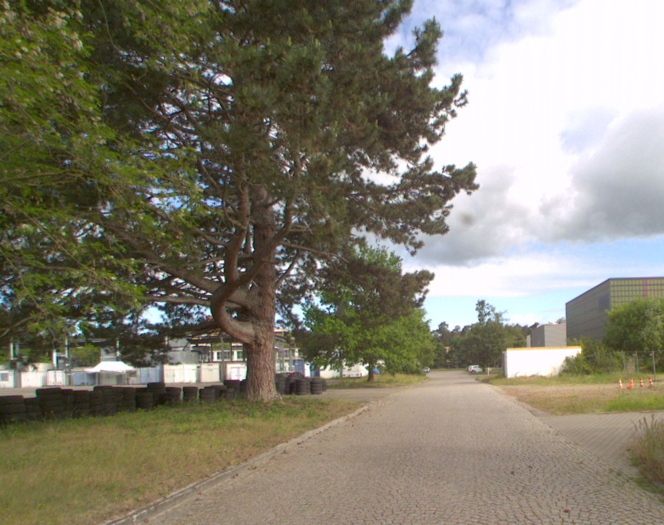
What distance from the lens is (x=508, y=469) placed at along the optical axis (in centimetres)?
681

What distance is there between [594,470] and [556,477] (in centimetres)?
71

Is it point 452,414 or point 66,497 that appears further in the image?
point 452,414

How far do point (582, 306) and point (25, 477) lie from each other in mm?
67319

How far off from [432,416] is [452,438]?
5.08m

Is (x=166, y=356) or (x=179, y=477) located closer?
(x=179, y=477)

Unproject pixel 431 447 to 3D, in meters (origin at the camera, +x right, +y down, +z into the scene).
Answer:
(1.82, 3.36, 9.13)

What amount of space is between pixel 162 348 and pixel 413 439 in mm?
15779

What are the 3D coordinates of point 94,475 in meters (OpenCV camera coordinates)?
(-2.88, 2.66, 6.96)

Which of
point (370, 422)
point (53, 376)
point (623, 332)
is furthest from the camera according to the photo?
point (53, 376)

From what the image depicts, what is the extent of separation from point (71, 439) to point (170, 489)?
498 cm

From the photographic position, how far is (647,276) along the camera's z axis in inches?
1999

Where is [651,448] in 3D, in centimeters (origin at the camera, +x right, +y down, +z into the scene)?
(445, 251, 620)

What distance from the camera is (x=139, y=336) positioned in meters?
22.6

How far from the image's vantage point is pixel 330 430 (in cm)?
1305

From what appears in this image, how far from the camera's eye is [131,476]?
7.02 metres

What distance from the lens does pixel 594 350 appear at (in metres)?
38.7

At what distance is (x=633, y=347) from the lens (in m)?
37.0

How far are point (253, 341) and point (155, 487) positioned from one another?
11434 mm

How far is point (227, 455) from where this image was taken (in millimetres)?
8760

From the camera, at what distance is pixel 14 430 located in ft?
44.0

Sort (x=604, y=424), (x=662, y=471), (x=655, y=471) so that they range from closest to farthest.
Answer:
(x=662, y=471) → (x=655, y=471) → (x=604, y=424)

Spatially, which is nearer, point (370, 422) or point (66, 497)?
point (66, 497)
